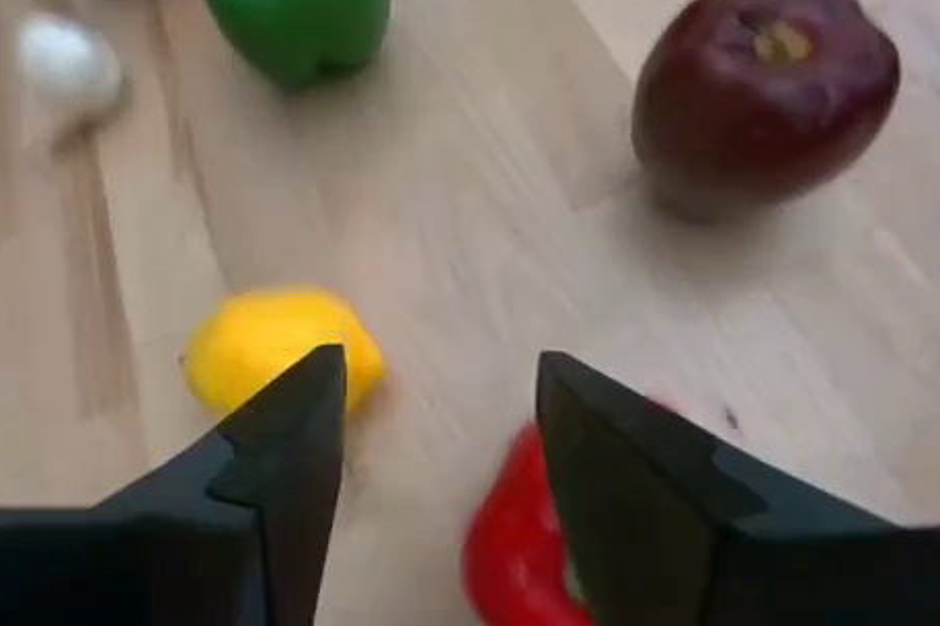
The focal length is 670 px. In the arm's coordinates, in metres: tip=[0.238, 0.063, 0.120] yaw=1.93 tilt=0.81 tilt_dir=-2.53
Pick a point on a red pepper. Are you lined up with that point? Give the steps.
Red pepper: pixel (516, 563)
Spot straight below the gripper: (516, 465)
Gap right in the image ≈ 0.004 m
Gap up in the image ≈ -0.030 m
Image right, in the arm's axes = (cos(yaw), sin(yaw)) = (cos(1.93), sin(1.93)) = (-0.352, 0.936)
Image up, in the arm's axes = (-sin(yaw), cos(yaw)) = (-0.936, -0.352)
Move = gap right × image right + gap up × image up = 0.004 × (-0.352, 0.936) + (-0.030) × (-0.936, -0.352) = (0.027, 0.014) m
Goal = tip + move = (0.238, 0.063) + (0.027, 0.014) = (0.265, 0.077) m
Distance to move = √(0.027² + 0.014²) = 0.030 m
Lined up (within 0.02 m)? 0.030 ≥ 0.02, so no
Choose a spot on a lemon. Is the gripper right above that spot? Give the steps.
Lemon: pixel (269, 325)
Spot straight below the gripper: (516, 465)
Gap right in the image ≈ -0.073 m
Gap up in the image ≈ 0.040 m
Image right, in the arm's axes = (cos(yaw), sin(yaw)) = (cos(1.93), sin(1.93)) = (-0.352, 0.936)
Image up, in the arm's axes = (-sin(yaw), cos(yaw)) = (-0.936, -0.352)
Move = gap right × image right + gap up × image up = -0.073 × (-0.352, 0.936) + 0.040 × (-0.936, -0.352) = (-0.012, -0.082) m
Goal = tip + move = (0.238, 0.063) + (-0.012, -0.082) = (0.226, -0.019) m
Distance to move = √((-0.012)² + (-0.082)²) = 0.083 m
Lined up (within 0.02 m)? 0.083 ≥ 0.02, so no
